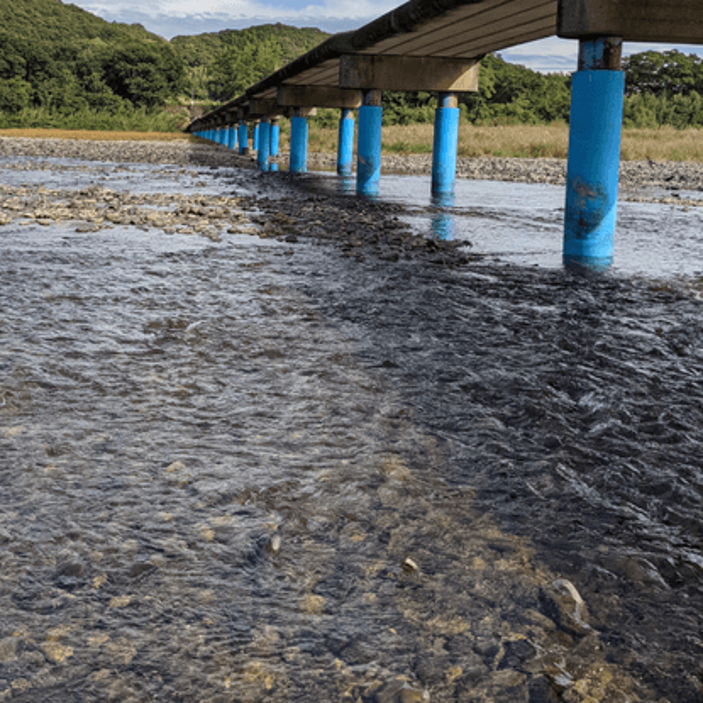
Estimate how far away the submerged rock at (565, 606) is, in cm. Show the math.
Endpoints: (554, 580), (583, 635)
Actual size ≈ 21.8 cm
Size in pixels = √((583 - 554)² + (635 - 580)²) = 62 px
Focal length ≈ 830 px
Depth = focal length · actual size / size in pixels = 830 · 21.8 / 62 = 291.8 cm
